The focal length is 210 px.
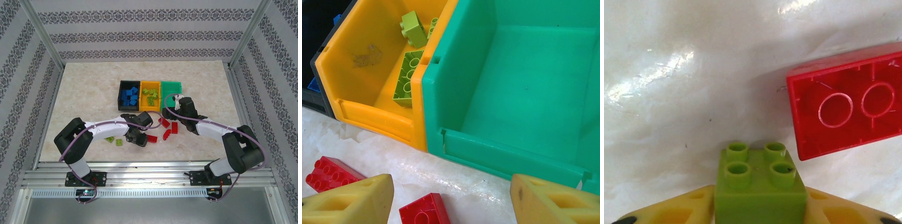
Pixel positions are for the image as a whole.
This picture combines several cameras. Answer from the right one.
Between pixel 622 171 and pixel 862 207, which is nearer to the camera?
pixel 862 207

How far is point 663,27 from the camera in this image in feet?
0.25

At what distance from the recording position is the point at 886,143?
0.11m

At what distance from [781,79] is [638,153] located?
70mm

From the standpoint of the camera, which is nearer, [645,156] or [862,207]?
[862,207]

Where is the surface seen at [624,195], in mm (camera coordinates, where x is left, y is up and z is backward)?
(61, -39, -97)

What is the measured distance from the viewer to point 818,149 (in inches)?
3.03

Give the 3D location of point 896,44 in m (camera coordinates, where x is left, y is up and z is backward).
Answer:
(-0.059, 0.028, -0.085)

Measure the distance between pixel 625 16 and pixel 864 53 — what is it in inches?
3.46

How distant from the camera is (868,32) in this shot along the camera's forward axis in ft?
0.29

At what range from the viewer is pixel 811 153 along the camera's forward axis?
0.08 m

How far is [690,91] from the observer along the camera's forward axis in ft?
0.28

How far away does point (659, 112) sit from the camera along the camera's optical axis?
0.09 metres

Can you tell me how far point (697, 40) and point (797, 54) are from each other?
40 millimetres

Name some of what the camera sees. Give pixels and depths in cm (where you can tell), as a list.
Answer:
- upturned red brick [865,96]
- lime green two-by-two brick [759,187]: 7.5 cm

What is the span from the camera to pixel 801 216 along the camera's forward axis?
0.07 m

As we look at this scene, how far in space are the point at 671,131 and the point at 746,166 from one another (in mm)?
37
